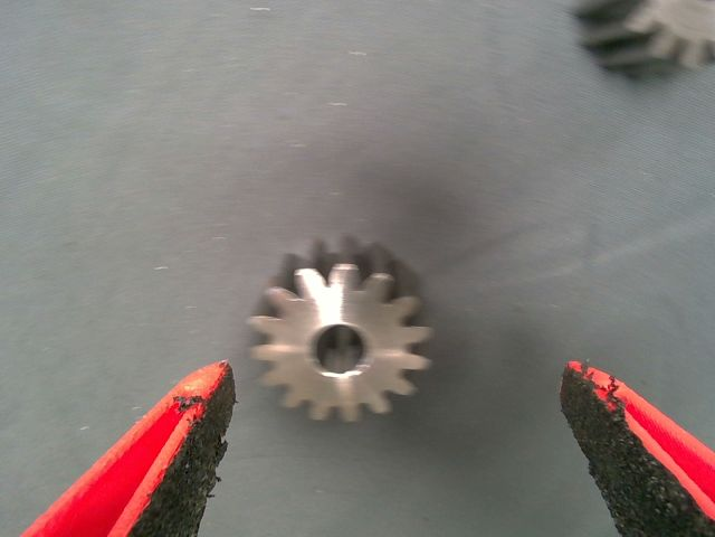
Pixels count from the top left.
Q: For the surface at 468,153 and the surface at 485,357, whose distance to the camera is larger? Tell me briefly.
A: The surface at 485,357, by depth.
Q: Quick one: depth of the surface at 436,73? Measure in centimeters. Tell me briefly.
A: The camera is 12.5 cm from the surface at 436,73.
Q: Estimate, in the real 3D scene, the distance from the surface at 152,113 to the surface at 436,73. Measure in centimeters. Tell me briefly.
A: About 8.4 cm, straight-line.
Q: Check which of the surface at 674,502 and the surface at 152,113 is farther from the camera. Tell me briefly.
A: The surface at 152,113 is the more distant one.
Q: Estimate how far from the lens the surface at 570,137 is. Measure in centimeters. Tell me briefly.
A: It's roughly 13.2 cm from the lens.
